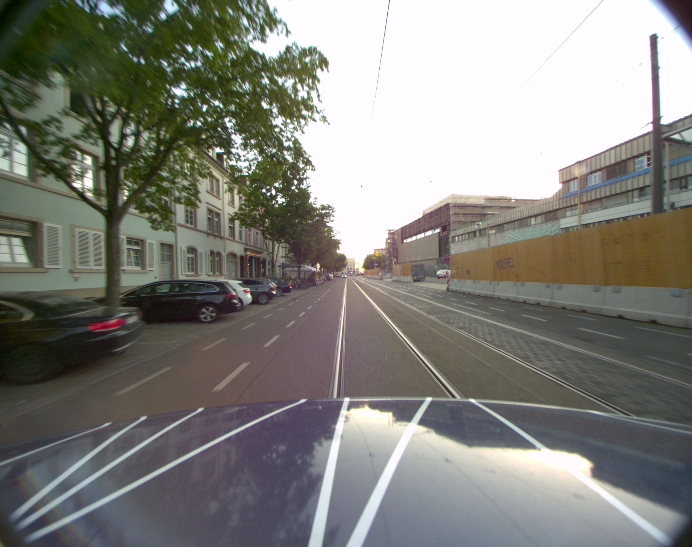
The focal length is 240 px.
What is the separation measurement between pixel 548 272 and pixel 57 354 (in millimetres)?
14603

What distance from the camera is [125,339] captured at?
447 centimetres

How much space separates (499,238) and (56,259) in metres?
56.5

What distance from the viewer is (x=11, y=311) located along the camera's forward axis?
3.76 m

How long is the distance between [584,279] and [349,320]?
8581 mm

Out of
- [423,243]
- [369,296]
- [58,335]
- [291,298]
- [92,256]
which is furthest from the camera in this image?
[423,243]

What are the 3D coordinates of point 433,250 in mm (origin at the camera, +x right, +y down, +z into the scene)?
(25436, -7586, 71979)

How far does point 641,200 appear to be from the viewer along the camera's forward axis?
27533mm

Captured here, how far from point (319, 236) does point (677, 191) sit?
38095 mm

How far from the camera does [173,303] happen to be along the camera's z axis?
7891 millimetres

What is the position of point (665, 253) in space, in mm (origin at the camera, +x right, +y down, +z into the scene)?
(8459, -606, 6465)

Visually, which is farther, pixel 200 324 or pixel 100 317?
pixel 200 324

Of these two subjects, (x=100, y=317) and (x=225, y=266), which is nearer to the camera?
(x=100, y=317)

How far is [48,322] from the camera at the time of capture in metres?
3.87

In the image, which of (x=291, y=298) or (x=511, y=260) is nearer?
(x=511, y=260)

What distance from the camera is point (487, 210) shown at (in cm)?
6528

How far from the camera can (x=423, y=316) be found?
9305 millimetres

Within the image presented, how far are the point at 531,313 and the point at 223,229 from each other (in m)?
22.0

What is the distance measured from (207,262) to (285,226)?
21.7 ft

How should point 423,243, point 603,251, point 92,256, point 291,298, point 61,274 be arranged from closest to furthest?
point 603,251 < point 61,274 < point 92,256 < point 291,298 < point 423,243

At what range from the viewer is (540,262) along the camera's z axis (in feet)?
35.0

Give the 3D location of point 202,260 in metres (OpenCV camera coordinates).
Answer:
(-10.59, -1.15, 17.80)

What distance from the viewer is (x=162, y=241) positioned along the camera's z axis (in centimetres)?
1402
